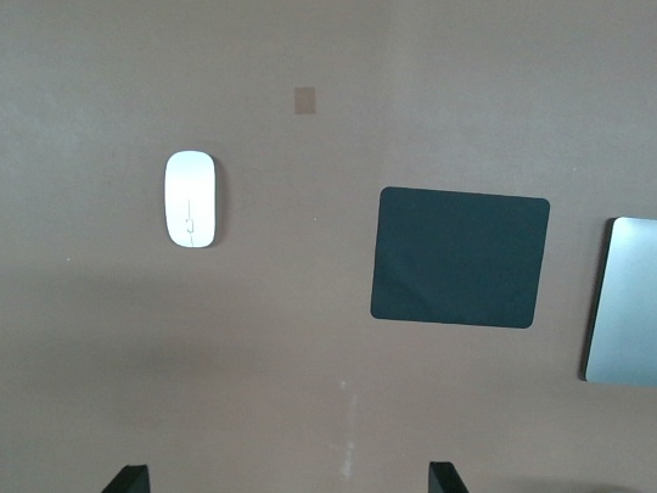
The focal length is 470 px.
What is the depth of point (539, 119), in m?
0.551
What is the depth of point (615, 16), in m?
0.530
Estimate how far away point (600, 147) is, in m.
0.557
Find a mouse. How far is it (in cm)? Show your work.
Pixel: (189, 181)
Edge pixels: (189, 151), (189, 246)
Apparent span = 246 - 151 = 95 px
Physical span: about 11.1 cm
Depth = focal length * physical span / apparent span = 470 * 11.1 / 95 = 54.9 cm
